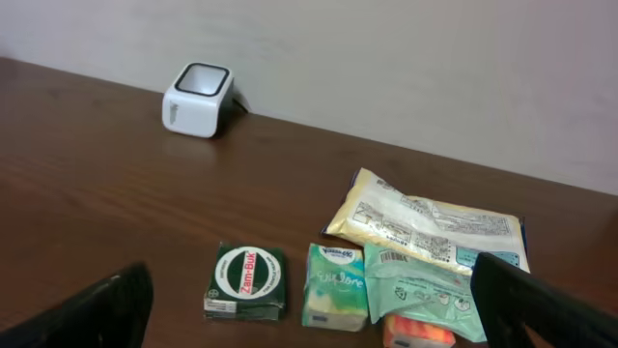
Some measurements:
Give the depth of the spot at (607, 198) relative to the camera. Tell me briefly.
Depth: 55.8 cm.

Give the depth of the spot at (187, 309) relative to the camera. Tell me briefly.
Depth: 25.5 cm.

Give the depth of the spot at (344, 188) relative to the camera. Tell me briefly.
Depth: 44.4 cm.

Give the depth of the spot at (587, 181) relative to the camera. Tell me briefly.
Depth: 59.0 cm.

Give the depth of the spot at (340, 142) relative to the camera. Tell me briefly.
Depth: 57.0 cm.

Give the depth of the spot at (235, 291) relative to the camera. Tell me briefly.
Depth: 24.6 cm.

